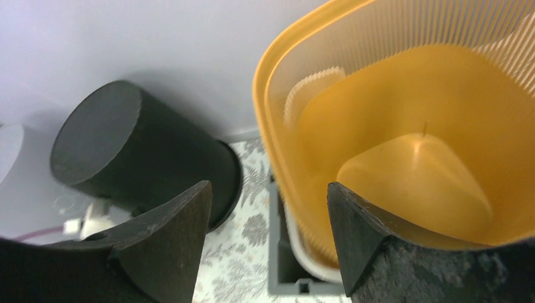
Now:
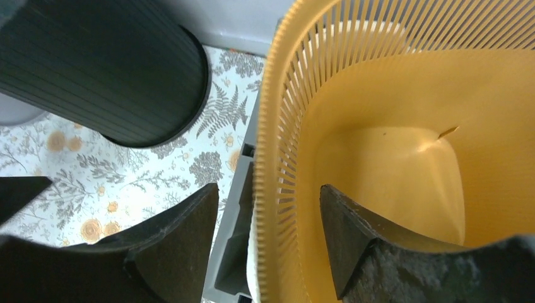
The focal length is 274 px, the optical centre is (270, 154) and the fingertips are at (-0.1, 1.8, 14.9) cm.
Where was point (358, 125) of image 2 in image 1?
[355, 148]
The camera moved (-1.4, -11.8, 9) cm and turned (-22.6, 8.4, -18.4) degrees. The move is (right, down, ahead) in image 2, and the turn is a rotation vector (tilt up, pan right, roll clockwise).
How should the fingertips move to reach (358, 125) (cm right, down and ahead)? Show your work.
Same point in image 1: (355, 148)
Lens distortion: small
Without the rotation = (355, 148) rotated by (22.6, -8.4, 18.4) degrees = (332, 60)
Shift in y = 60 - 125 = -65 px
Pixels from centre = 60 - 154 = -94 px
Depth = (focal length * move down - pixels from centre * move ahead) / shift = (274 * (-11.8) - (-94) * 9) / (-65) = (-3233.2 - (-846)) / (-65) = -2387.2 / (-65) = 36.7 cm
Right of the camera = (x - centre x) * depth / focal length = (358 - 270) * 36.7 / 274 = 11.8 cm
Down from the camera = (y - centre y) * depth / focal length = (125 - 154) * 36.7 / 274 = -3.9 cm
From the fingertips = (right, down, depth) - fingertips = (11.8, -3.9, 36.7) - (-0.1, 1.8, 14.9) = (11.9, -5.7, 21.8) cm
Is that point where the fingertips would close? no
